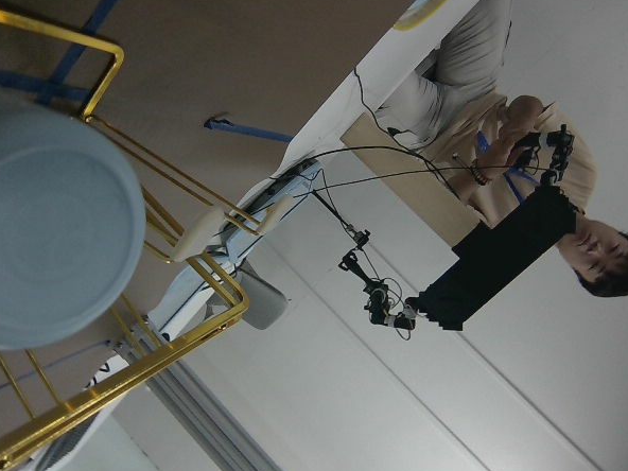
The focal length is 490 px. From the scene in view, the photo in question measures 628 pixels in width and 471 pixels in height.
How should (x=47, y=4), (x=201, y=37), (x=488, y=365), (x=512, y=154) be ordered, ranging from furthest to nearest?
(x=488, y=365)
(x=512, y=154)
(x=201, y=37)
(x=47, y=4)

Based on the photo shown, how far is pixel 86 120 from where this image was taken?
32.6 centimetres

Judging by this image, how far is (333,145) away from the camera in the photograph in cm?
125.7

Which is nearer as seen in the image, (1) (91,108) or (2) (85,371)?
(1) (91,108)

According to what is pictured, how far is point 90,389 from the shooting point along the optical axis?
7.56 inches

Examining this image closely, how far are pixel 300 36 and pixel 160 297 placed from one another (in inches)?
18.59

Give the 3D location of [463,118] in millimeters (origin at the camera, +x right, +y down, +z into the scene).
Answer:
(470, -370, 1548)

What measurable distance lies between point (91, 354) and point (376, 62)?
0.752 m

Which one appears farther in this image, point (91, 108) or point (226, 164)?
point (226, 164)

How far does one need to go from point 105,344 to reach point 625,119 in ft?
7.514

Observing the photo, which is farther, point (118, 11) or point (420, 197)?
point (420, 197)

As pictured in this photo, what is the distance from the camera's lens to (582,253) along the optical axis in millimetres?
1477

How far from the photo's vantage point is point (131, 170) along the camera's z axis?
14.3cm

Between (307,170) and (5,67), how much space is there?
0.907 m

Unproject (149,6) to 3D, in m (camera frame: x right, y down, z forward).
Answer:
(-0.100, -0.139, 0.297)

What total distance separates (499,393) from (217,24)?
8.101 ft

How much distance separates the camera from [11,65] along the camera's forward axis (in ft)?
0.848

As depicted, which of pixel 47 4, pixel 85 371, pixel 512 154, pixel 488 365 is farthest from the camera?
pixel 488 365

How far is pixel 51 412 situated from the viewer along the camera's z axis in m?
0.175

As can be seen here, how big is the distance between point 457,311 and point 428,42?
2.141ft

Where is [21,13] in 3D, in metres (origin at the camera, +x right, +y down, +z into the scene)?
(-0.143, -0.109, 0.240)

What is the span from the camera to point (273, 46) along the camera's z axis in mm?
438

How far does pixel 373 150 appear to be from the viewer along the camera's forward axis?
4.024 ft
